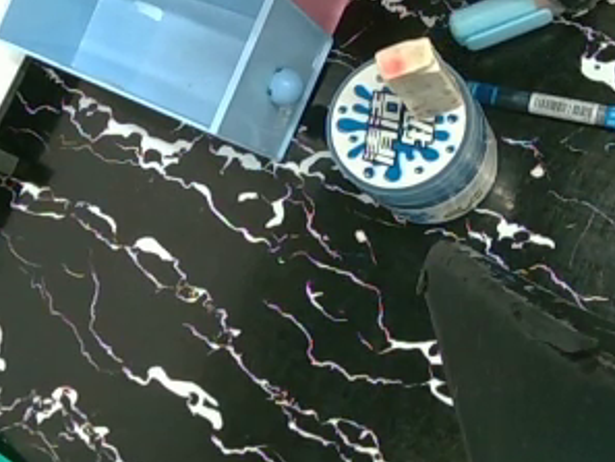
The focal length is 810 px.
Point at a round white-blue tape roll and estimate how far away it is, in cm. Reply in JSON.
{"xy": [429, 168], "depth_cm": 33.4}
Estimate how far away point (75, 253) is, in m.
0.488
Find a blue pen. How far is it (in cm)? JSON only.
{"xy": [605, 117], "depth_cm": 36.5}
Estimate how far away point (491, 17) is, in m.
0.388
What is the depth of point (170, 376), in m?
0.440
